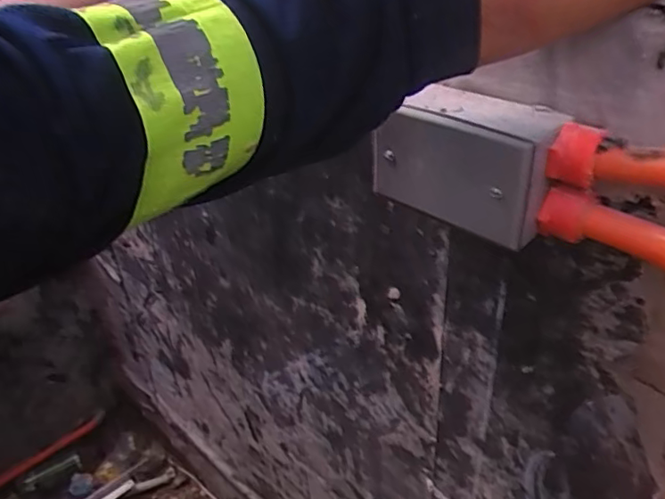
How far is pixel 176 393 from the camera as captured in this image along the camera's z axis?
3.957ft

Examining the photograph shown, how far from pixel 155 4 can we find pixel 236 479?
3.711 ft

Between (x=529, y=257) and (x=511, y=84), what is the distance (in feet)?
0.413

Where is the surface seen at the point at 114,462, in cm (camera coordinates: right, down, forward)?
(-52.9, 51.8, 138.9)

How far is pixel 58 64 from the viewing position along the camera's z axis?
0.597ft

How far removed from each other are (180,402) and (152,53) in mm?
1119

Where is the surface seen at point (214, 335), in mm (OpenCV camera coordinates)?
(-189, 138, 918)

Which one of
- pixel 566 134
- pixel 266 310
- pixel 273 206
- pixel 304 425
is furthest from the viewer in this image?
pixel 304 425

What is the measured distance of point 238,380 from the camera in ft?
3.034

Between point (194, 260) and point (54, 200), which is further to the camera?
point (194, 260)

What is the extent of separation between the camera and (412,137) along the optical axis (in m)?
0.365

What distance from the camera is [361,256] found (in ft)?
1.808

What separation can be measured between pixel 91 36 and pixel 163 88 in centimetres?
2.8

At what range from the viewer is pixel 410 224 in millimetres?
485

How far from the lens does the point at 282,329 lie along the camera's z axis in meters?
0.732

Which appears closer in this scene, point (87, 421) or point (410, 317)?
point (410, 317)

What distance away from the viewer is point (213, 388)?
1.029 m

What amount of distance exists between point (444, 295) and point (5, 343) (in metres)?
1.076

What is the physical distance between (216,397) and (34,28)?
925 millimetres

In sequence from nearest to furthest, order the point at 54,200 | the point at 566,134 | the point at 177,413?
the point at 54,200 → the point at 566,134 → the point at 177,413

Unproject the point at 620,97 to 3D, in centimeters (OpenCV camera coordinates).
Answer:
(15.9, -8.4, 31.6)

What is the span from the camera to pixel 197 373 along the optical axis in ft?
3.503
